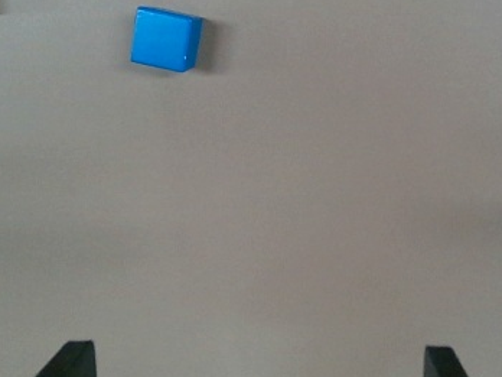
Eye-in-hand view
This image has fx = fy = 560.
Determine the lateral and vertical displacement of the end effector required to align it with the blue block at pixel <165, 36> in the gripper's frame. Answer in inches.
Left 4.2 in, up 4.9 in

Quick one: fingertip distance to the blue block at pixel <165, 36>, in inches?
About 15.1 in

